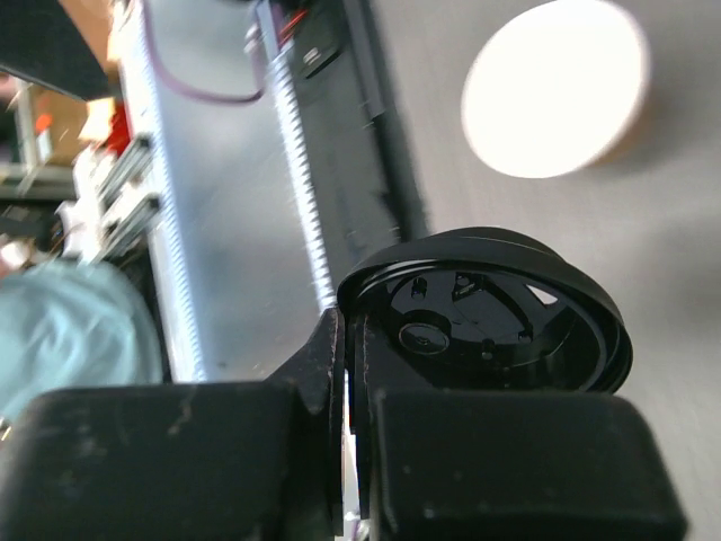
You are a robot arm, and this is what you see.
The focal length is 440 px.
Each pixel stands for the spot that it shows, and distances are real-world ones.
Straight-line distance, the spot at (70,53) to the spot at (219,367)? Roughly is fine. 58 cm
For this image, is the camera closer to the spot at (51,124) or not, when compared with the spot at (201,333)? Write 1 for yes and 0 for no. 0
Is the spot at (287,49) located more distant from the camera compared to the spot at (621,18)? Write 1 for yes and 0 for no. 1
